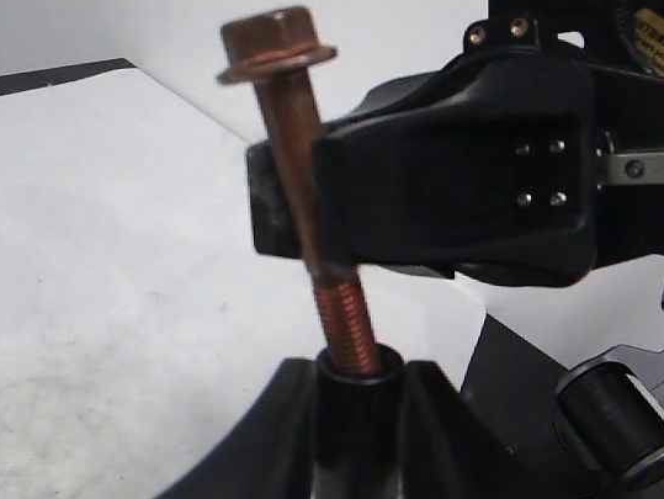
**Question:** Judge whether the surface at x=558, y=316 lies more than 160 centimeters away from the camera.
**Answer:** No

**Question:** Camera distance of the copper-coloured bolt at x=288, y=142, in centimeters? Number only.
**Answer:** 10.2

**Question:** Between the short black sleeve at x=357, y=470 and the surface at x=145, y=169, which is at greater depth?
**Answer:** surface at x=145, y=169

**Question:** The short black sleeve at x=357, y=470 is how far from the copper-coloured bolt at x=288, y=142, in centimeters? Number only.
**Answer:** 6.0

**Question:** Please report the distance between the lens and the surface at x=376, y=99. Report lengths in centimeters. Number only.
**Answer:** 15.1

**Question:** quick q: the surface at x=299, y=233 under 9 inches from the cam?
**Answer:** Yes

